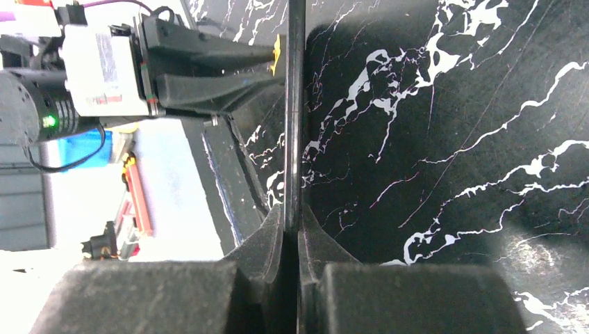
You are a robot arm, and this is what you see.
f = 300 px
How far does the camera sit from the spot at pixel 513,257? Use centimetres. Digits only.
18.2
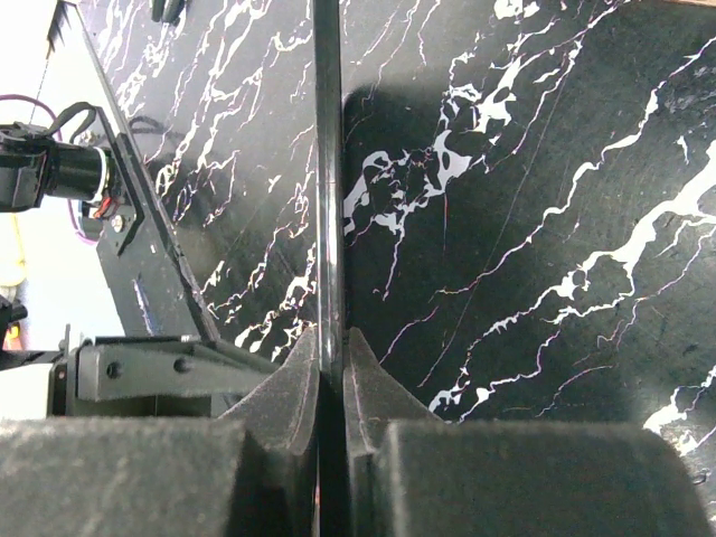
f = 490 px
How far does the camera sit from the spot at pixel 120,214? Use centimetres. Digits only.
53.5
